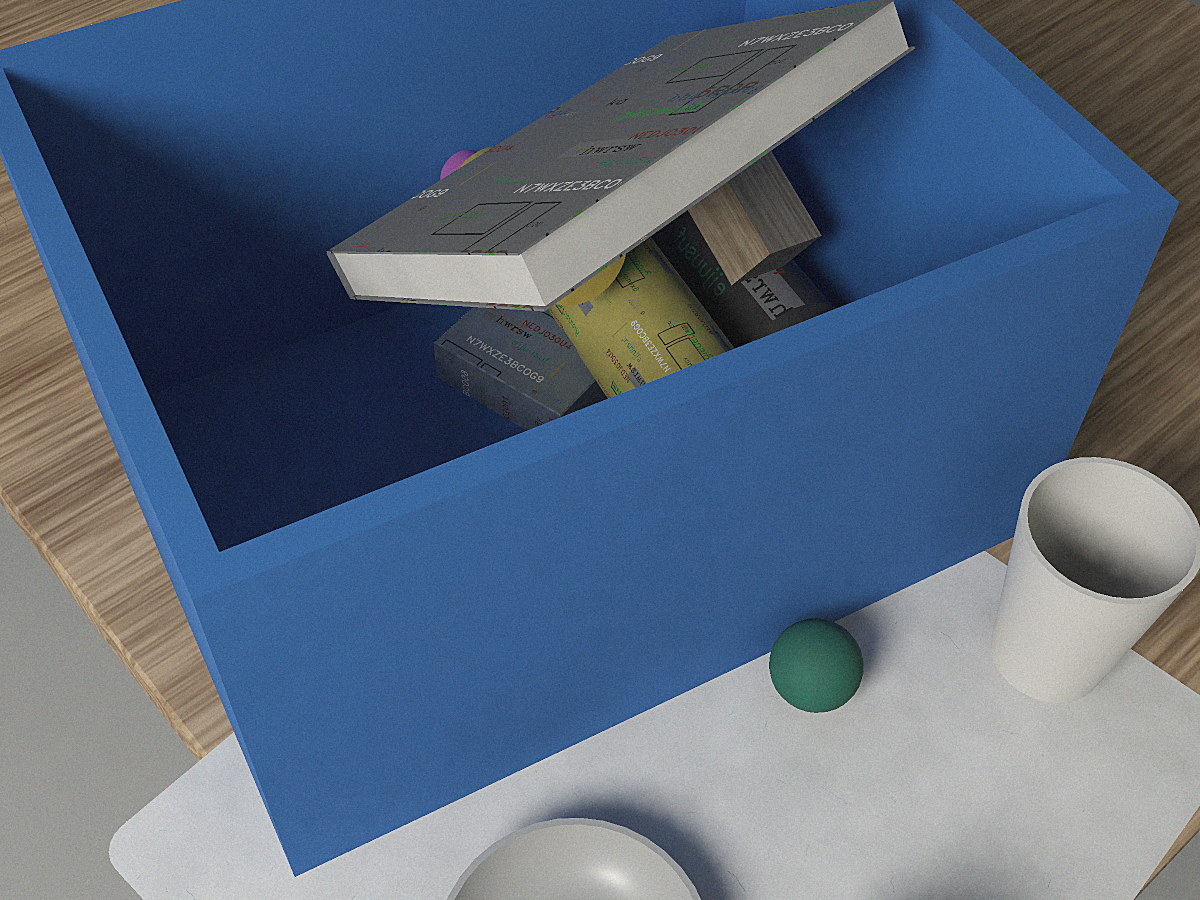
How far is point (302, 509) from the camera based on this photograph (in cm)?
73.9

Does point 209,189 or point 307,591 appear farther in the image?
point 209,189

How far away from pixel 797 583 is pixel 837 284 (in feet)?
0.726

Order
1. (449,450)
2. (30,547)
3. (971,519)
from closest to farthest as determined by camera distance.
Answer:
(971,519) → (449,450) → (30,547)

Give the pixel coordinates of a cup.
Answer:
(1100, 551)

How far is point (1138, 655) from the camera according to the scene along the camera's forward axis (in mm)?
699

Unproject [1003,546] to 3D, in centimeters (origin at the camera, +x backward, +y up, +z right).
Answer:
(-73.8, -4.9, 20.4)

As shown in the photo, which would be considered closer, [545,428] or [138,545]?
[545,428]

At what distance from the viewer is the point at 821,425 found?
1.845 feet

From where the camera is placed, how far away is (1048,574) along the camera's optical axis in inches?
23.80

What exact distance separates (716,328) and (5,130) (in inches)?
12.91

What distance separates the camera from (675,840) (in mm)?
637

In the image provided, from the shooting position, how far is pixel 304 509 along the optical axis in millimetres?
739

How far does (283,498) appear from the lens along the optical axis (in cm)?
74.3

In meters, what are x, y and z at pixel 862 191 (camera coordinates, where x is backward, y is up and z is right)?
(-0.752, 0.133, 0.135)

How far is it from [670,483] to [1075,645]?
21.4 centimetres

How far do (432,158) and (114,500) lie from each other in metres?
0.240

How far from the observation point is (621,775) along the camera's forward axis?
25.80 inches

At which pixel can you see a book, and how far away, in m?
(617, 161), 0.565 m
